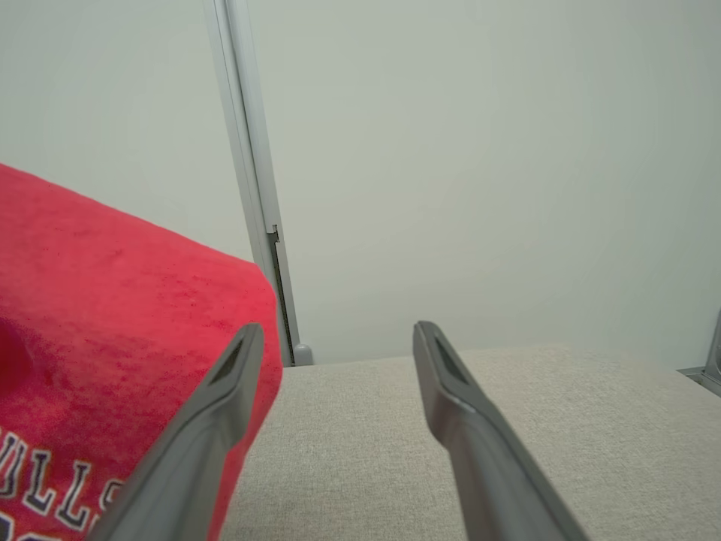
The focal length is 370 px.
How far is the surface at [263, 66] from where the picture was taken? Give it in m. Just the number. 0.619
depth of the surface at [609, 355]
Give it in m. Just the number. 0.459
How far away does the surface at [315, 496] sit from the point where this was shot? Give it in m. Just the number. 0.263
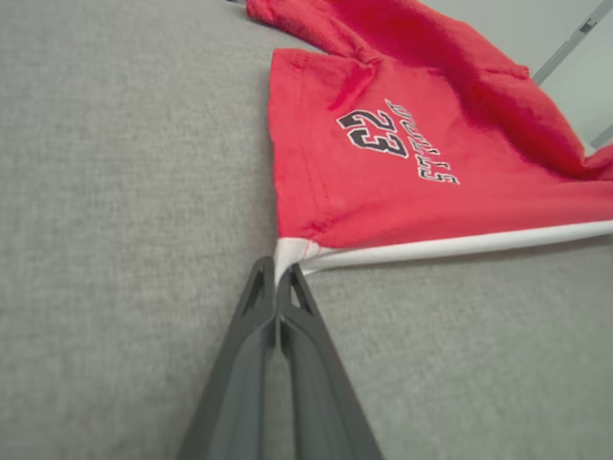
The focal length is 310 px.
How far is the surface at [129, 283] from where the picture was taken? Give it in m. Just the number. 0.084
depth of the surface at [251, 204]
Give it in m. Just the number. 0.117
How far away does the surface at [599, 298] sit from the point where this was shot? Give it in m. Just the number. 0.188
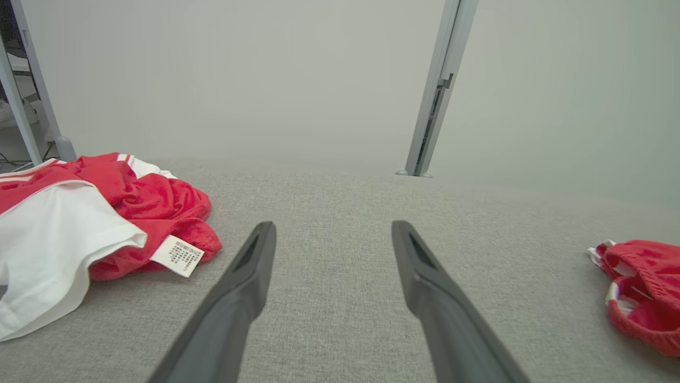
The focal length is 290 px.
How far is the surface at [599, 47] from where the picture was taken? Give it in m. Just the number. 0.669
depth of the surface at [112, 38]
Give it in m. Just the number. 0.655
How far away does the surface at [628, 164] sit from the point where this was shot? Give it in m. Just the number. 0.824
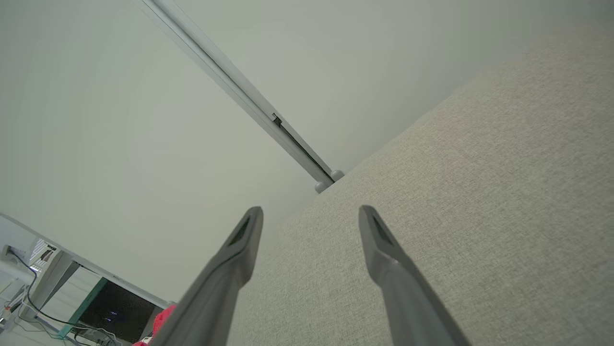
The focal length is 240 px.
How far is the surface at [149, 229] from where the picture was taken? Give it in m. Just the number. 0.870
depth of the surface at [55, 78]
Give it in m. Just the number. 0.607
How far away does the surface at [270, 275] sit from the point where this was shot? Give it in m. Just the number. 0.352
